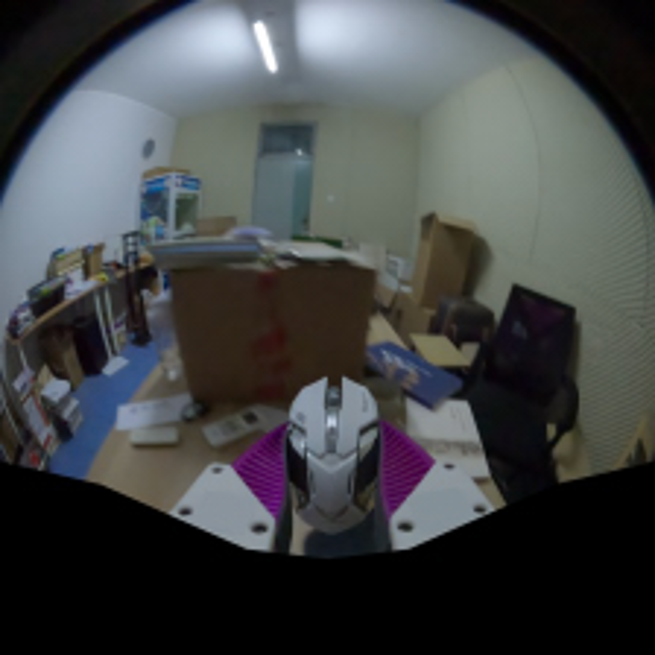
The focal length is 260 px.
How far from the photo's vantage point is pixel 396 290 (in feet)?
8.574

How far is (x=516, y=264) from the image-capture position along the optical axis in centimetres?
146.3

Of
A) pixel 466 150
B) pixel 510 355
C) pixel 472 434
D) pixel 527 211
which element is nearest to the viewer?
pixel 472 434

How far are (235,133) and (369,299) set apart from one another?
4.102 metres

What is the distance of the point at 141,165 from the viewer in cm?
226.4

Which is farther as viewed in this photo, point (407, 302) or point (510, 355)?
point (407, 302)

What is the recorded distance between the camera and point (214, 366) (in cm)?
50.2

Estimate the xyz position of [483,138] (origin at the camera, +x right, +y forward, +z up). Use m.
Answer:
(1.459, 1.512, 1.758)

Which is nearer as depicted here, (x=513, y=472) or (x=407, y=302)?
(x=513, y=472)

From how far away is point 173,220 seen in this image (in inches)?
106.11

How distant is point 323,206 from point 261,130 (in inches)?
64.71

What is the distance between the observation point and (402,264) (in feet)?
10.609

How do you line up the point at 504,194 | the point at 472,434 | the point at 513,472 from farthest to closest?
the point at 504,194 > the point at 513,472 > the point at 472,434

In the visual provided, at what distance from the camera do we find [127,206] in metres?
2.251

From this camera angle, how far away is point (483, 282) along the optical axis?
1.893 metres

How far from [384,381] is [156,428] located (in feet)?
1.767

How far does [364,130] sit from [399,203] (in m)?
1.318

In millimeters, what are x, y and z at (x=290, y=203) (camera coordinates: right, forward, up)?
(-543, 3426, 1814)

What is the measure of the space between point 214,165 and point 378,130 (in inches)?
101.94

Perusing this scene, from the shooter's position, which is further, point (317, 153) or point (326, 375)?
point (317, 153)

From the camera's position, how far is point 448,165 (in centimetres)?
230.1

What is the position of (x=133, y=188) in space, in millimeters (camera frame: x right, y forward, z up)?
(-2646, 2257, 1876)

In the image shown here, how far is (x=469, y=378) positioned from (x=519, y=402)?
1.073ft
